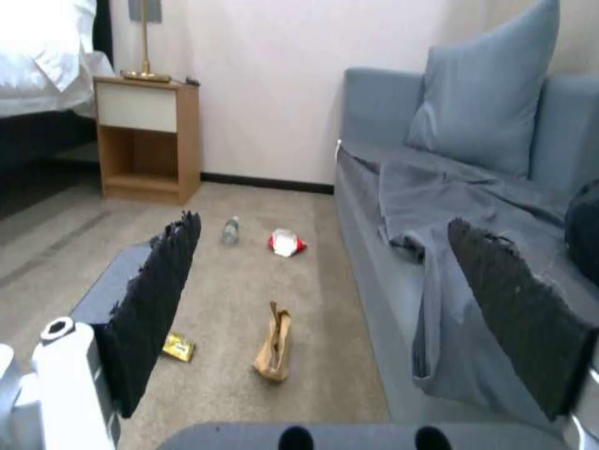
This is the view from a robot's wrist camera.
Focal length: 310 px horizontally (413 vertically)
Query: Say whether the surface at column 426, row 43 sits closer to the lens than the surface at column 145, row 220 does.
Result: no
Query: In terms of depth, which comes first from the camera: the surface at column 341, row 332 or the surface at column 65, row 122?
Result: surface at column 341, row 332
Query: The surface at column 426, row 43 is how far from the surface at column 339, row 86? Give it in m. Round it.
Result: 0.5
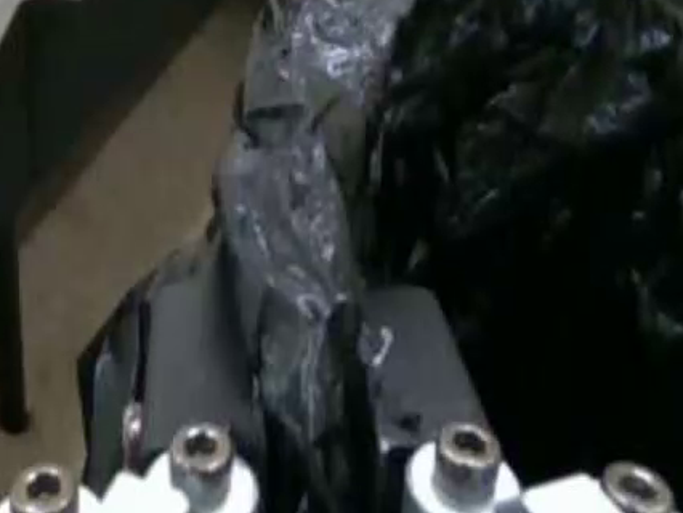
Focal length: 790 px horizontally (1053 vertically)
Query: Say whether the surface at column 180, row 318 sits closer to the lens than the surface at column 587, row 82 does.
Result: yes
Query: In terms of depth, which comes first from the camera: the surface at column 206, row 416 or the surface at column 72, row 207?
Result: surface at column 206, row 416
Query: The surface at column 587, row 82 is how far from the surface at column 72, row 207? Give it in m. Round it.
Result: 0.8
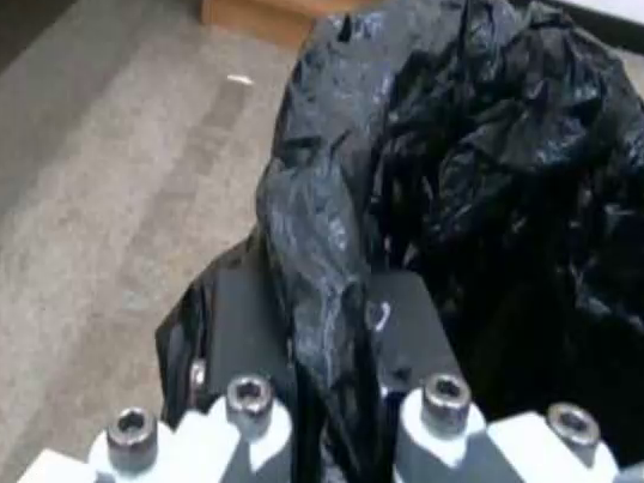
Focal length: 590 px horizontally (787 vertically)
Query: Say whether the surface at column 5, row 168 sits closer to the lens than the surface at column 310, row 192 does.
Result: no
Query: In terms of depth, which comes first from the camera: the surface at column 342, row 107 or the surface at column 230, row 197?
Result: surface at column 342, row 107
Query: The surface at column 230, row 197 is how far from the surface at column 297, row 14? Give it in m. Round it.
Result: 0.4
